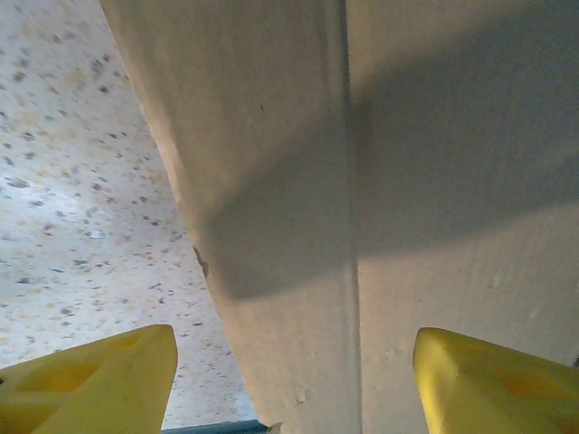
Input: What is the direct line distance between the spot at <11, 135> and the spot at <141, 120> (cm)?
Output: Straight line: 3.4 cm.
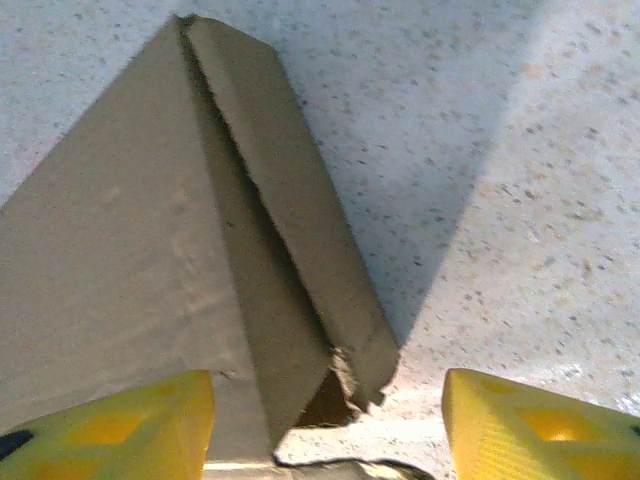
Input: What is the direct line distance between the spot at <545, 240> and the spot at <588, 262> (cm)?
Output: Straight line: 1.6 cm.
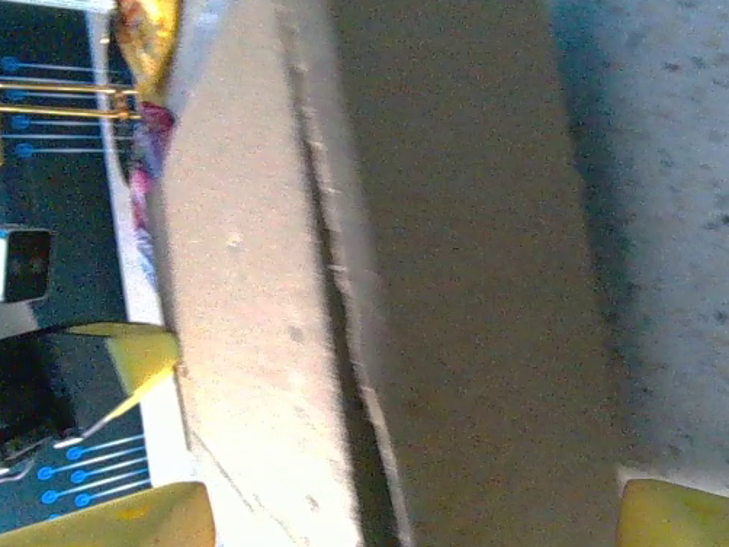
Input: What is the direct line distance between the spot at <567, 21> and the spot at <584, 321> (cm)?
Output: Straight line: 7.9 cm.
